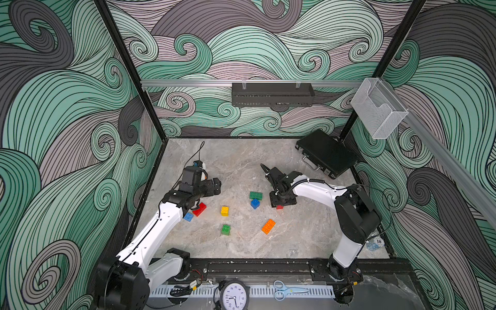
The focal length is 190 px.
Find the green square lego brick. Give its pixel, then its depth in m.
(225, 229), 0.821 m
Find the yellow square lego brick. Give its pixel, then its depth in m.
(225, 210), 0.880 m
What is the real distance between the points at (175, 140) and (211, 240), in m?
0.694
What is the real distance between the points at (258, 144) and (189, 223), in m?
0.613
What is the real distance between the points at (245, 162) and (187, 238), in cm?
50.3
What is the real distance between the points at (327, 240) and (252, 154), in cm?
59.1
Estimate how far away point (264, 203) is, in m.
0.934
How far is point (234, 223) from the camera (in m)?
0.878
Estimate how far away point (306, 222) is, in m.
0.881
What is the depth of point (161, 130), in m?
1.210
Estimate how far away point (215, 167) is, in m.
1.091
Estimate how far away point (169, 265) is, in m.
0.577
